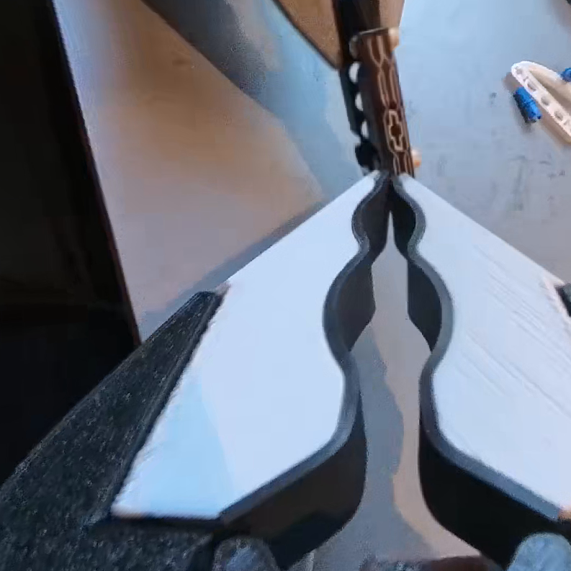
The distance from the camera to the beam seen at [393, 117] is 0.138 meters.
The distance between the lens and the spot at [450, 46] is 0.217 meters.
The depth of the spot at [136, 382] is 0.086 meters.
